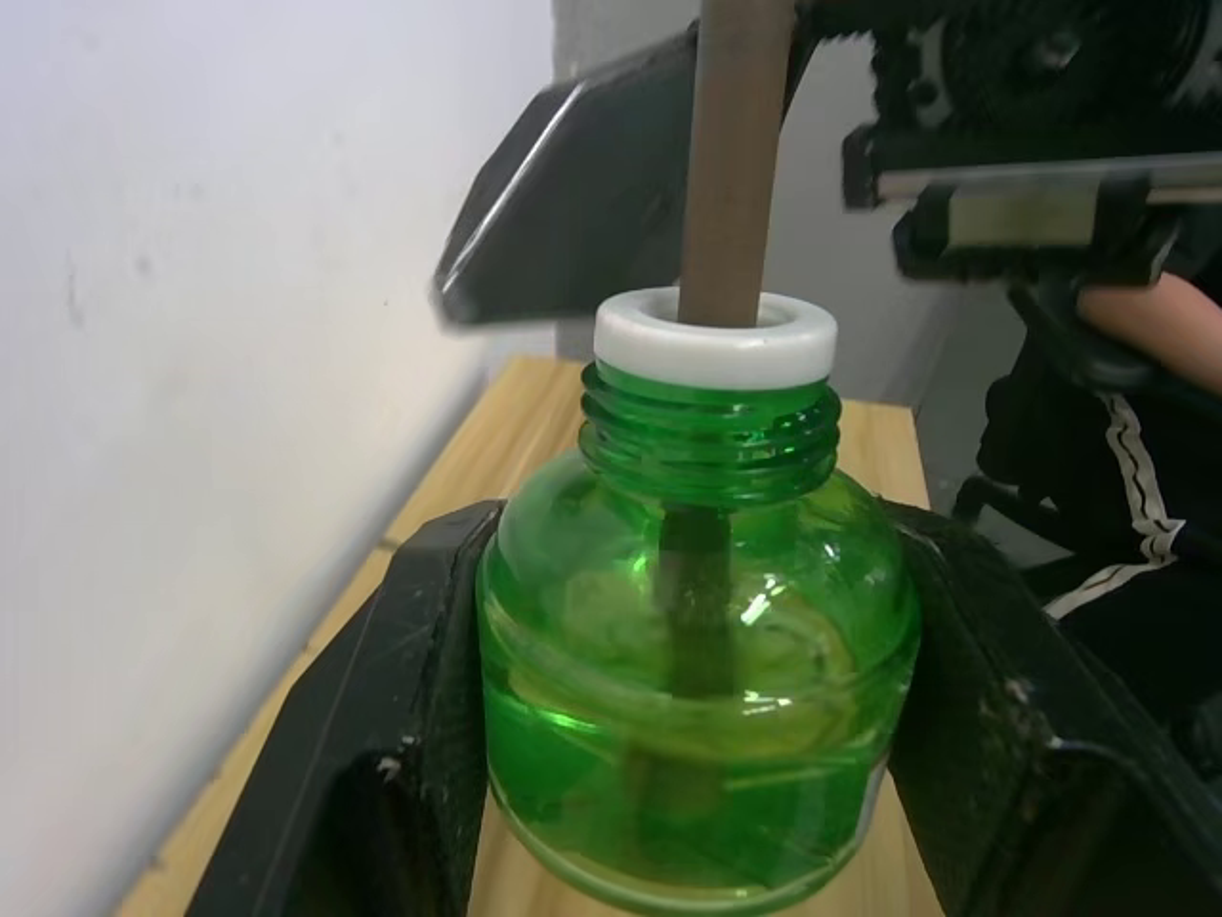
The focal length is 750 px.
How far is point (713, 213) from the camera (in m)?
0.065
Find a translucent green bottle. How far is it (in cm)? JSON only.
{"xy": [638, 658], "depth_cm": 6.4}
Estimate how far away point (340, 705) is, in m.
0.060
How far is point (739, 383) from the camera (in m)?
0.061
